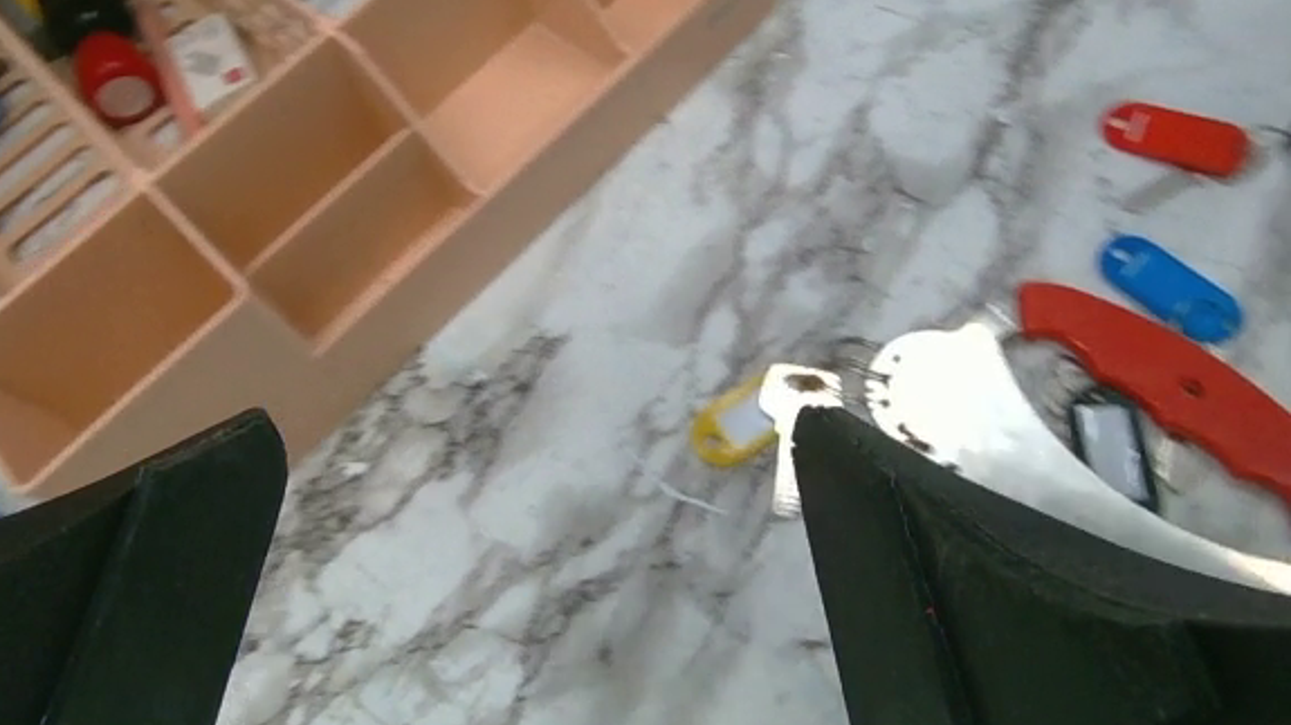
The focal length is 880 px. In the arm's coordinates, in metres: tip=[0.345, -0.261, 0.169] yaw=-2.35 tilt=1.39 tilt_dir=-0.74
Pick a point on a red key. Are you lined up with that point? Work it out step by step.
Red key: at (1209, 147)
Where the gripper would land if it went straight down: (646, 604)
Gap right in the image ≈ 0.209 m
Gap up in the image ≈ 0.145 m
Image right, in the arm's axes = (cos(yaw), sin(yaw)) = (cos(-2.35), sin(-2.35)) = (-0.703, -0.711)
Image up, in the arm's axes = (-sin(yaw), cos(yaw)) = (0.711, -0.703)
Move = gap right * image right + gap up * image up = 0.209 * (-0.703, -0.711) + 0.145 * (0.711, -0.703) = (-0.044, -0.251) m
Target = tip + move = (0.345, -0.261) + (-0.044, -0.251) = (0.301, -0.512) m
Length of the move = sqrt((-0.044)^2 + (-0.251)^2) = 0.255 m
Lined up (within 0.02 m)? 0.255 >= 0.02, so no
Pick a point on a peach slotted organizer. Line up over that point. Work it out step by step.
Peach slotted organizer: at (135, 283)
Where the gripper would land if it went straight down: (646, 604)
Gap right in the image ≈ -0.163 m
Gap up in the image ≈ 0.100 m
Image right, in the arm's axes = (cos(yaw), sin(yaw)) = (cos(-2.35), sin(-2.35)) = (-0.703, -0.711)
Image up, in the arm's axes = (-sin(yaw), cos(yaw)) = (0.711, -0.703)
Move = gap right * image right + gap up * image up = -0.163 * (-0.703, -0.711) + 0.100 * (0.711, -0.703) = (0.186, 0.046) m
Target = tip + move = (0.345, -0.261) + (0.186, 0.046) = (0.531, -0.215) m
Length of the move = sqrt(0.186^2 + 0.046^2) = 0.192 m
Already lined up (within 0.02 m)? 0.192 >= 0.02, so no
